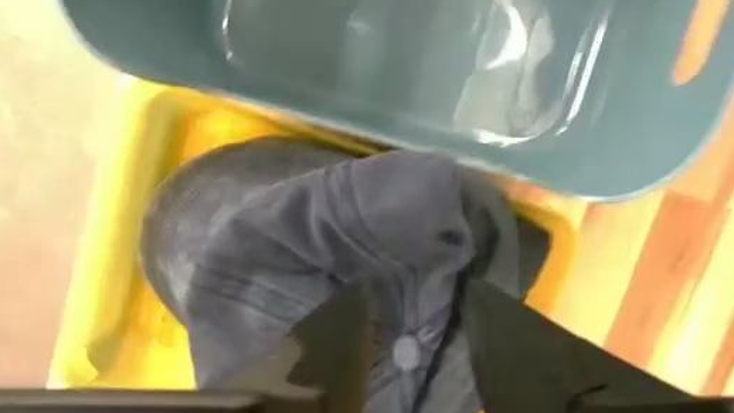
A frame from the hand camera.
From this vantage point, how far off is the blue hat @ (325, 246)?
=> Roughly 20.2 centimetres.
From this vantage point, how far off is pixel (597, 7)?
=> Roughly 27.6 centimetres.
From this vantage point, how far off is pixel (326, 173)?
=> Roughly 19.2 centimetres.
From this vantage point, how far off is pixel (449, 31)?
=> Roughly 28.7 centimetres.
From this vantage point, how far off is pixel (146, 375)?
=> Roughly 30.2 centimetres.
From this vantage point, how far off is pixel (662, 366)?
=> Roughly 29.6 centimetres.
